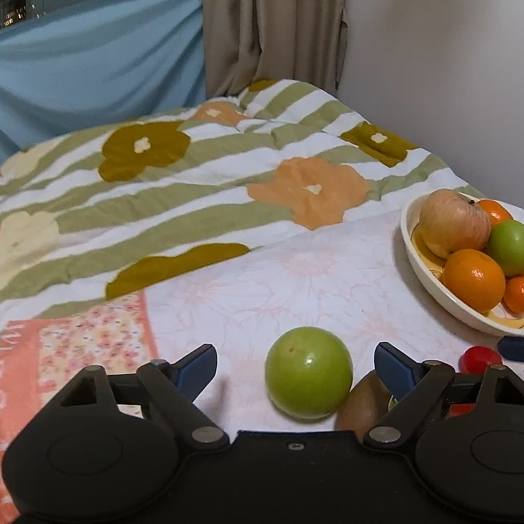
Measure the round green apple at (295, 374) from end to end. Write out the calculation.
True size ≈ 5.0 cm
Edges: (264, 374), (353, 374)
Size in the image = 353 - 264 = 89 px
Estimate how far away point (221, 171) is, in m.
0.642
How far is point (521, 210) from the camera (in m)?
0.366
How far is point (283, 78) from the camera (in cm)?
103.5
